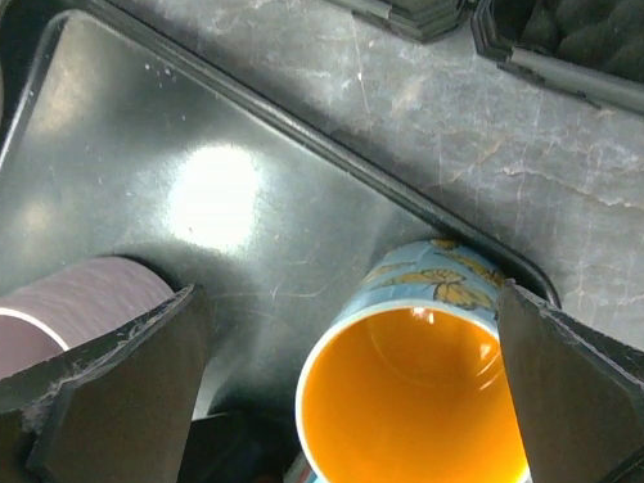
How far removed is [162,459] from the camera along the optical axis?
11.4 centimetres

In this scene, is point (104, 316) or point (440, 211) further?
point (104, 316)

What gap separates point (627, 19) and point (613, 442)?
16.1 cm

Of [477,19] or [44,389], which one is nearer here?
[44,389]

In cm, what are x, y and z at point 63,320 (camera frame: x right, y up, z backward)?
(-12.0, -3.7, -26.6)

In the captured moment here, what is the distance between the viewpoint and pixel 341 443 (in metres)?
0.216

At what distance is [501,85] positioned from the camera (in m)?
0.265

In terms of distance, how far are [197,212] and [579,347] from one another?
25.8 cm

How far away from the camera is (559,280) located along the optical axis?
10.85 inches

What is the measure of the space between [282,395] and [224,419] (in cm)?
3.6

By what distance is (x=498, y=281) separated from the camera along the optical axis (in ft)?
0.777

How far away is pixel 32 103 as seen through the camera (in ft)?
1.113

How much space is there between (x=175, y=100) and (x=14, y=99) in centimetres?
10.3

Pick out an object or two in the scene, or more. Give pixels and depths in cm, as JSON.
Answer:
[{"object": "blue mug", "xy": [411, 411], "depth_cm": 26.8}]

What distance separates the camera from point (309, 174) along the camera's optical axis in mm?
300

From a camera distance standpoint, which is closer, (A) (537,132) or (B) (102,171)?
(A) (537,132)

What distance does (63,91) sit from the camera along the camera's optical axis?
0.332m

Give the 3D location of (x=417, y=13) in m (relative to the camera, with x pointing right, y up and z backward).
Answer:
(0.039, 0.092, -0.221)
